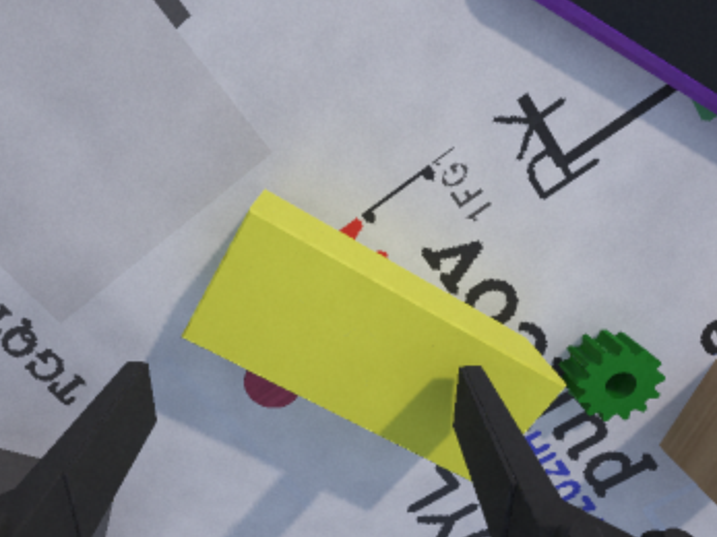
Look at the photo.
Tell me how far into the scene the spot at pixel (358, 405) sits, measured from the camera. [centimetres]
Close to 14.0 centimetres.
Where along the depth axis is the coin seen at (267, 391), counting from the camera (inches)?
It's about 6.7 inches away.
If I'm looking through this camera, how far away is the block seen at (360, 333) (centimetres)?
13.2 centimetres, roughly.
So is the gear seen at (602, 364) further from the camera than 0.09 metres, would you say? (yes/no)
yes
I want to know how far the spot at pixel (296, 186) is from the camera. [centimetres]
That's 14.8 centimetres.
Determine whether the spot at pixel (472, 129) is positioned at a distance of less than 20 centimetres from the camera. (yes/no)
yes
